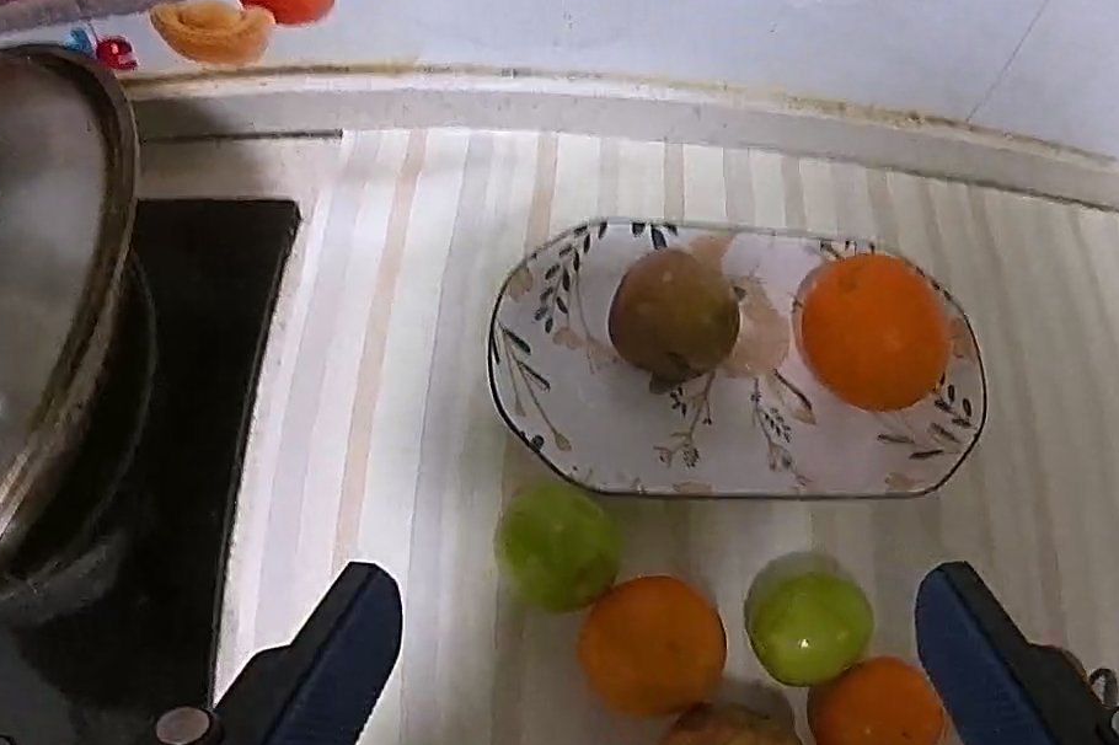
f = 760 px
(1) Determine the physical width of the orange at (x=652, y=634). Use centimetres.
Solution: 6.3 centimeters
(2) Find the distance between the black cooktop at (x=79, y=679) and the camera. Use centimetres.
Solution: 28.1 centimeters
(3) What depth does the camera see the patterned plate at (x=755, y=429) at? Use centimetres.
Solution: 39.8 centimeters
(4) Give me the range from the camera to the orange at (x=652, y=634). Use centimetres.
Solution: 30.6 centimeters
